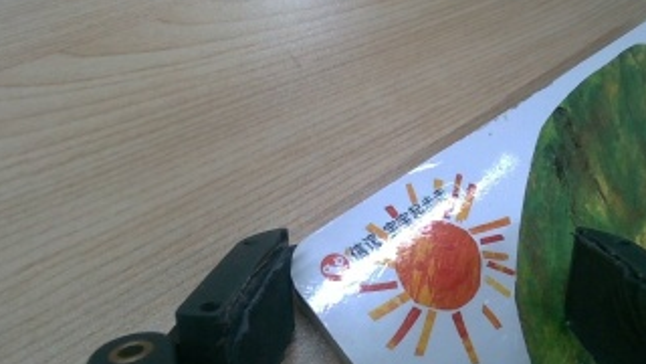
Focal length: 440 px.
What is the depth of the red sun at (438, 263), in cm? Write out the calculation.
Physical size ≈ 1.9 cm
Edge pixels: (416, 237), (469, 300)
Size in the image = √((469 - 416)² + (300 - 237)²) = 82 px
Distance from the camera = focal length · physical size / size in the image = 440 · 1.9 / 82 = 10.2 cm
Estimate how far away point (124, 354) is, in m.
0.06
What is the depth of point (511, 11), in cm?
18.0
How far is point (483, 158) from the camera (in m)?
0.12
